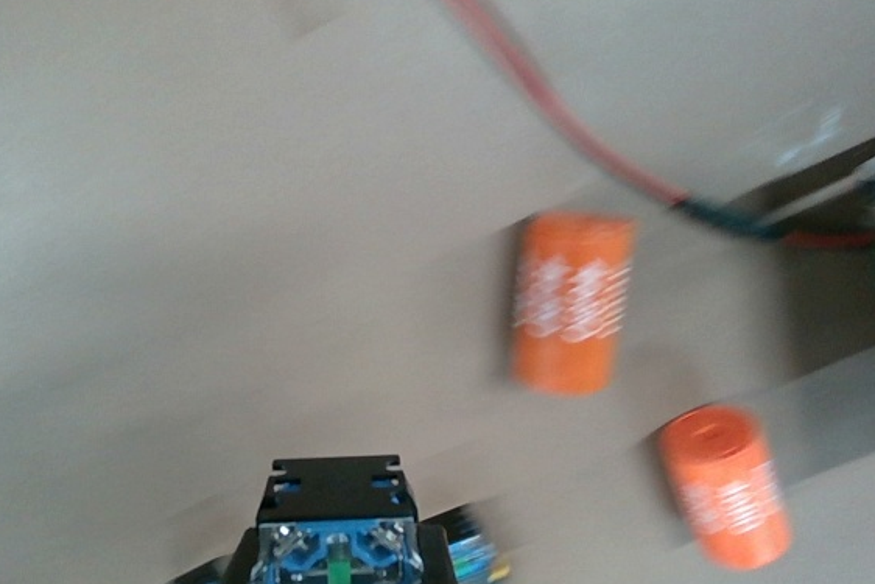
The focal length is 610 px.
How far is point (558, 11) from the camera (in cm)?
26.5
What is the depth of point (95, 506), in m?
0.322
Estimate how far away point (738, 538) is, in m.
0.321
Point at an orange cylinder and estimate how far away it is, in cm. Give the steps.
Location: (576, 254)
Endpoints: (558, 393), (582, 214)
Size in the image = √((582 - 558)² + (393 - 214)²) = 181 px
Physical size ≈ 8.2 cm
Distance = focal length · physical size / size in the image = 610 · 8.2 / 181 = 27.6 cm
